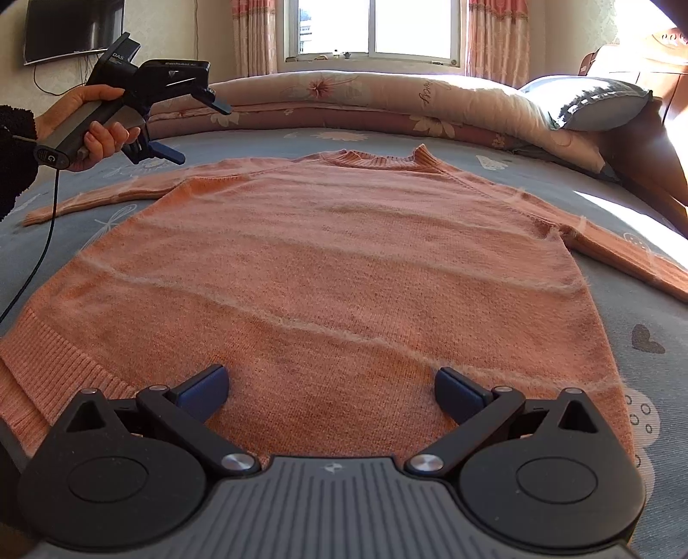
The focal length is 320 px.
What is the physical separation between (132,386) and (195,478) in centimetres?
12.7

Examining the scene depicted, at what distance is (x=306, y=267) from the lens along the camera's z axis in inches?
9.14

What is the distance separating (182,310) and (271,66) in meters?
2.710

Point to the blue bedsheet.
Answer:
[645,310]

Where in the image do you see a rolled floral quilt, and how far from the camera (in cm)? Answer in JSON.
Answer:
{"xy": [387, 102], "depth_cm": 82.2}

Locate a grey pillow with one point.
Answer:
(589, 102)

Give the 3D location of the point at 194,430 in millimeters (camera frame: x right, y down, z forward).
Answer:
(-34, 33, 68)

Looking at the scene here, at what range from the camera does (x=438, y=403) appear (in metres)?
0.134

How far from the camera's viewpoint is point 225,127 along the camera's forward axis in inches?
40.23

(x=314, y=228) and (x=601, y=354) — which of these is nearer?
(x=601, y=354)

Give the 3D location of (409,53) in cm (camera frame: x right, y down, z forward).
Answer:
(60.7, -191.6, 194.6)

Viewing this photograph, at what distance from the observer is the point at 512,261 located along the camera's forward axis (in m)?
0.239

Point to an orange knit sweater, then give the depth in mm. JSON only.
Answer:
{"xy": [344, 267], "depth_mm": 228}

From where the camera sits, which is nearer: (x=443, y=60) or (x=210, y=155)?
(x=210, y=155)

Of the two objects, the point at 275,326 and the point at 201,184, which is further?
the point at 201,184

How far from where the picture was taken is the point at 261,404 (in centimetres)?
13.9

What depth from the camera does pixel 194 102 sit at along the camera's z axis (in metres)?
1.017

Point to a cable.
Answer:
(41, 257)

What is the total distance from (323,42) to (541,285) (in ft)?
9.270

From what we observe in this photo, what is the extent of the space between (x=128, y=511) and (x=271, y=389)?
10.9 centimetres

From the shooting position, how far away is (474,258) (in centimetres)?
23.9

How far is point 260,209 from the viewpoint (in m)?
0.333
